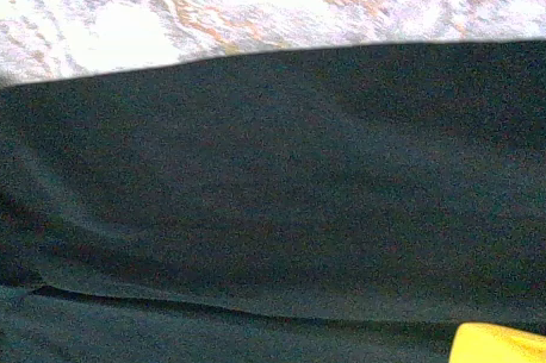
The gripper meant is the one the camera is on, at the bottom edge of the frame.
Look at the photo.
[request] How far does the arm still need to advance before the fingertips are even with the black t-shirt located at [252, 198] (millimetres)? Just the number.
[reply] 138
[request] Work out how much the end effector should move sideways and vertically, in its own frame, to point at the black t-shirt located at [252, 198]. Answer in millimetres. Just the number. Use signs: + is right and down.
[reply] [+17, +39]
